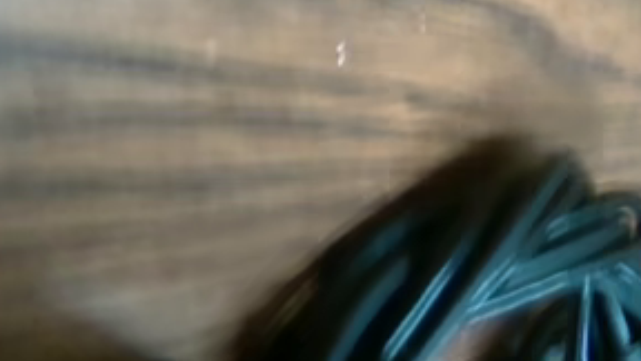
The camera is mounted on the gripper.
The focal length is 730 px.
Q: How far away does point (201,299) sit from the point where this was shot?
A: ~8.8 cm.
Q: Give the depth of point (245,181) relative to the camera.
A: ~8.3 cm.
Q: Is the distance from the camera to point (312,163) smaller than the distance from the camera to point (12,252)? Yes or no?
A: No.
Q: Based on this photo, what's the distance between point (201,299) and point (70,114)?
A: ~3.3 cm.
